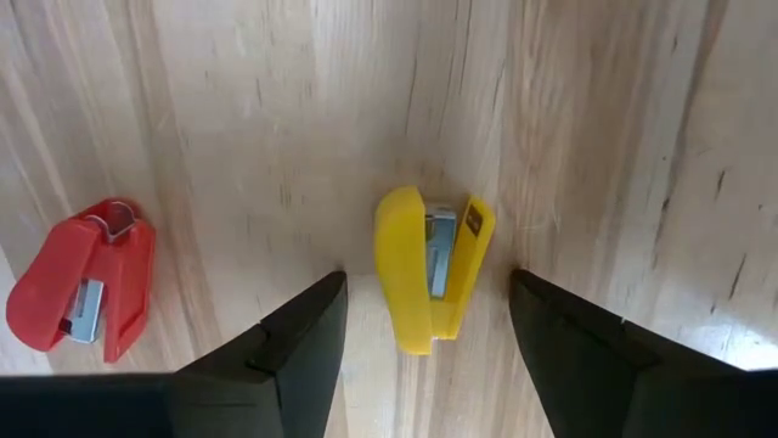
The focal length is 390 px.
The distance from the gripper fingertips to the small red stapler at x=85, y=281 is what? (in cm) Reply in plain English. Answer: From the end effector fingertips to the small red stapler at x=85, y=281 it is 8.7 cm.
how far to strafe and how far to raise or lower to aim at the small yellow stapler at x=428, y=263
(in cm) Reply in plain English. Answer: Before approaching the small yellow stapler at x=428, y=263, the arm must first move 0.3 cm left and 1.3 cm up.
